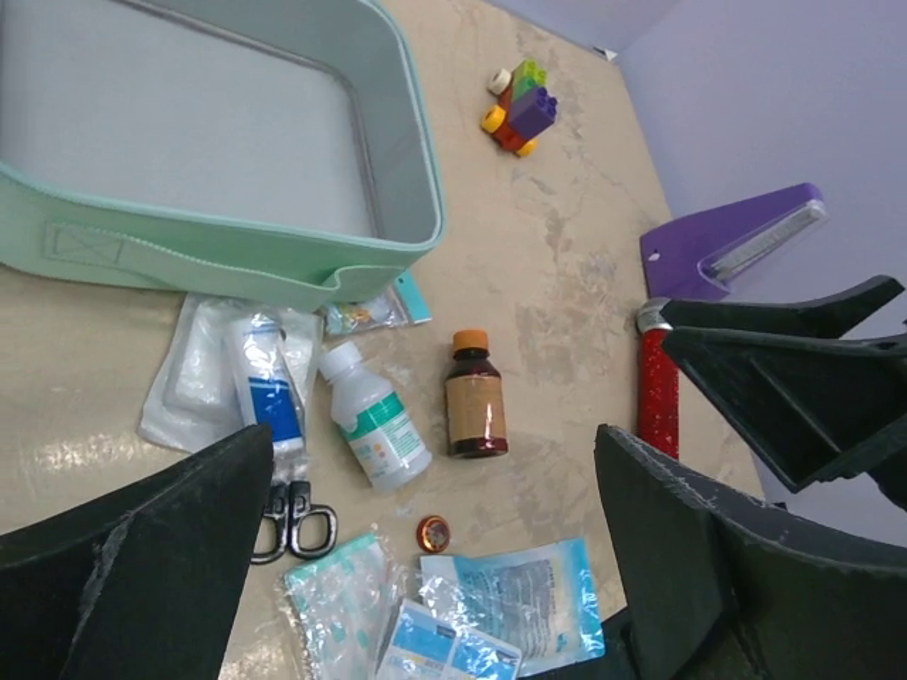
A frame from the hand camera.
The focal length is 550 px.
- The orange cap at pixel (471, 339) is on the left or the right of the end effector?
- right
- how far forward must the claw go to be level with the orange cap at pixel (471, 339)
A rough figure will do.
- 22 centimetres
